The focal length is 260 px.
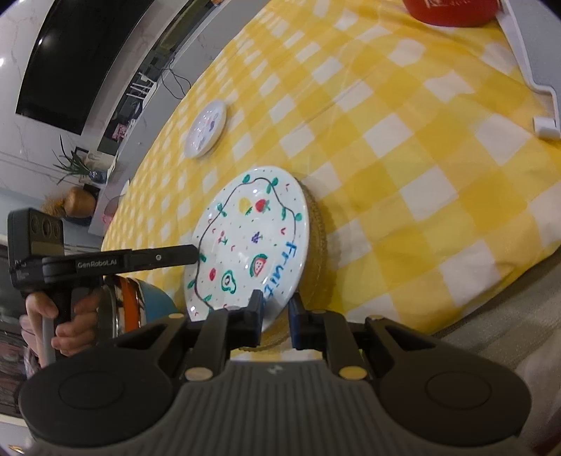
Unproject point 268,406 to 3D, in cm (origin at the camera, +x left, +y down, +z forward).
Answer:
(0.2, 3.3, 4.4)

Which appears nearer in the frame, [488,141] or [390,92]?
[488,141]

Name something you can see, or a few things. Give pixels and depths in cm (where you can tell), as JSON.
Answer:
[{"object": "colourful bowl", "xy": [140, 305], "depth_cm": 23.5}, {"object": "red mug", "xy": [452, 11]}, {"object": "white tray", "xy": [522, 52]}, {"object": "small white sticker plate", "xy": [206, 127], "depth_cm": 37.3}, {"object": "clear glass plate", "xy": [317, 245]}]

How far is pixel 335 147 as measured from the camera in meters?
0.199

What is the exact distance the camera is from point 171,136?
49.7 cm

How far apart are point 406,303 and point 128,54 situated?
83.03 inches

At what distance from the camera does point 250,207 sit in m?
0.183

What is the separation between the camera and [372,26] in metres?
0.192

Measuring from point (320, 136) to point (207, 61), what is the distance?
1637mm

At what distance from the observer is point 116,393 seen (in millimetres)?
41

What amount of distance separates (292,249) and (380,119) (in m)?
0.123

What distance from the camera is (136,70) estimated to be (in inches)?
56.99

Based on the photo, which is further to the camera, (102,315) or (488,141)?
(102,315)

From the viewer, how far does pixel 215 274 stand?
0.189m

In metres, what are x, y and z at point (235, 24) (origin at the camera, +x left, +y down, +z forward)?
(0.252, -1.303, 1.210)

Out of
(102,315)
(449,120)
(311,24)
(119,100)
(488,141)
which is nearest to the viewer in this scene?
(488,141)

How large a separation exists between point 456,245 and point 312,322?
9.5 centimetres

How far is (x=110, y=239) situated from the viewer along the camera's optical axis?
0.738 m
